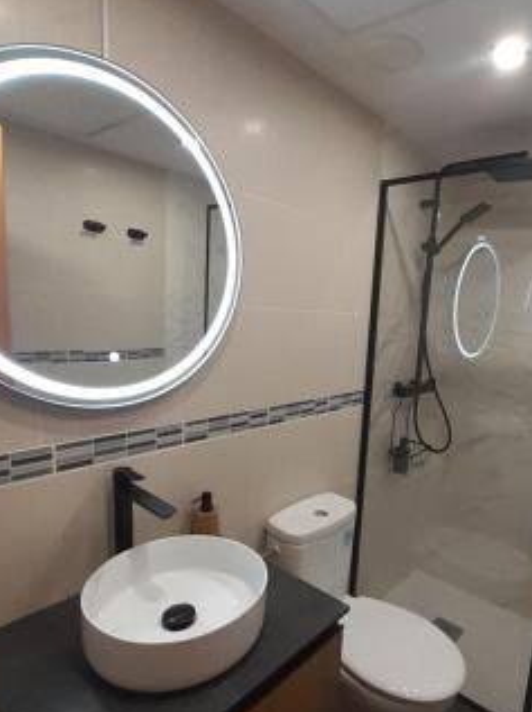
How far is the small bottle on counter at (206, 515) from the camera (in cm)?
127.3
